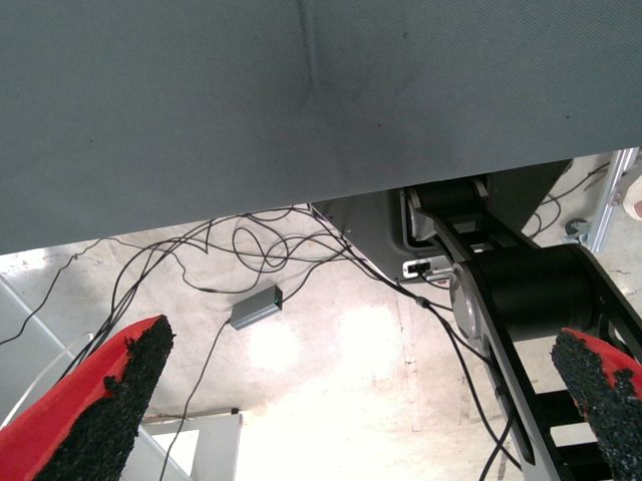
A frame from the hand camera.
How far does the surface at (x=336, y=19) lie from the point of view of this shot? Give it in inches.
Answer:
around 7 in
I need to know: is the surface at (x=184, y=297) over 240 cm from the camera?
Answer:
no
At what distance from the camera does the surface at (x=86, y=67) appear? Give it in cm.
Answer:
around 18 cm
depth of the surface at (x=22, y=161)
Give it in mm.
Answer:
around 210 mm
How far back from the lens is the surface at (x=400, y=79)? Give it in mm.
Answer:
around 196 mm
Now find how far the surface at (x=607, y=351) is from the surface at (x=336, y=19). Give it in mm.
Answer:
around 168 mm
